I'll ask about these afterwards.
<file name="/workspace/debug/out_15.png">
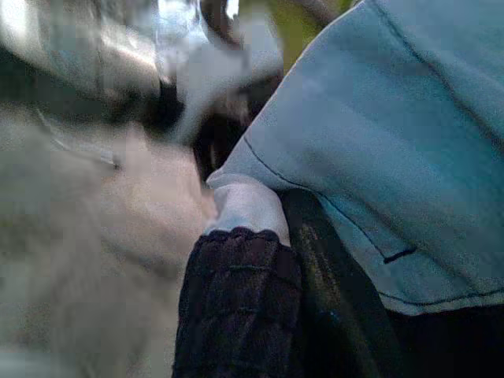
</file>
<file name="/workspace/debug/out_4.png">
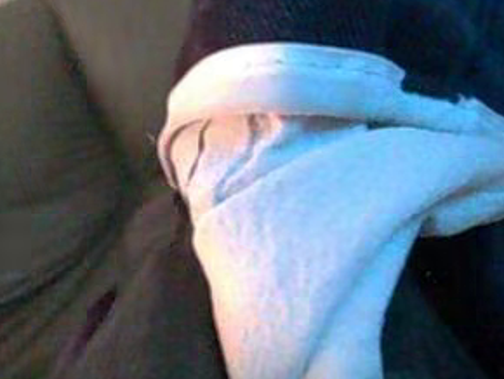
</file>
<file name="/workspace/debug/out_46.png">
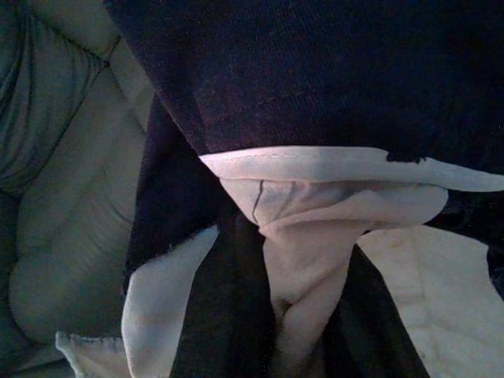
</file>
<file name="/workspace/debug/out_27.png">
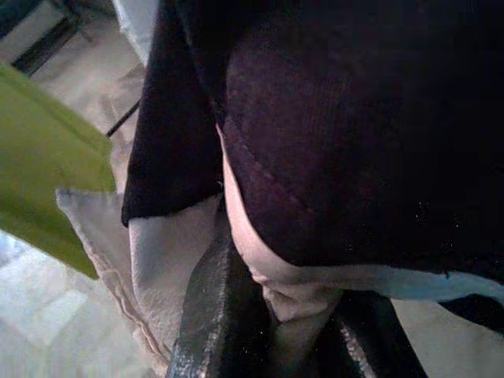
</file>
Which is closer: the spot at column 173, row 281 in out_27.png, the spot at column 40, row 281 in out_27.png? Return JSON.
{"answer": "spot at column 173, row 281 in out_27.png"}
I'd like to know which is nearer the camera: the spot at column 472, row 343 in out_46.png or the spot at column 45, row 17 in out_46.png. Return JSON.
{"answer": "spot at column 472, row 343 in out_46.png"}
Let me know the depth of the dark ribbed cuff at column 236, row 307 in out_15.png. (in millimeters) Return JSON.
{"answer_mm": 57}
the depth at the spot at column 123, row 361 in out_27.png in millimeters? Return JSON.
{"answer_mm": 791}
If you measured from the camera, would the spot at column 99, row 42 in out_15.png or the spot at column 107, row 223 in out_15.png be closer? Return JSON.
{"answer": "spot at column 99, row 42 in out_15.png"}
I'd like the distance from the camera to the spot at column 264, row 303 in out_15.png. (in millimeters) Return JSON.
{"answer_mm": 58}
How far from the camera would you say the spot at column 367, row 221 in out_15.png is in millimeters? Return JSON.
{"answer_mm": 85}
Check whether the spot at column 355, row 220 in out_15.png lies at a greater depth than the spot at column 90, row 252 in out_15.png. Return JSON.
{"answer": false}
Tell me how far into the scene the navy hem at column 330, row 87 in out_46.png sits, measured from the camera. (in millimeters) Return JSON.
{"answer_mm": 53}
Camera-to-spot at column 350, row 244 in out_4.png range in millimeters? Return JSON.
{"answer_mm": 67}
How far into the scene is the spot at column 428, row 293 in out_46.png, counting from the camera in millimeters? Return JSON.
{"answer_mm": 655}
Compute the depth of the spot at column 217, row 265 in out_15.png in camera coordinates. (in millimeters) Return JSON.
{"answer_mm": 64}
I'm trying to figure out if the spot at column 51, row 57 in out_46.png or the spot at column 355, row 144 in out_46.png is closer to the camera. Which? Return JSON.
{"answer": "spot at column 355, row 144 in out_46.png"}
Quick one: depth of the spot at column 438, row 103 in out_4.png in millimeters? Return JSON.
{"answer_mm": 83}
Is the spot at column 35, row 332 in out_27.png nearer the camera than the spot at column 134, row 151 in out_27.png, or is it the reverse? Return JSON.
{"answer": "spot at column 134, row 151 in out_27.png"}
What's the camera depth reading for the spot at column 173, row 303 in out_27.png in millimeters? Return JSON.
{"answer_mm": 86}
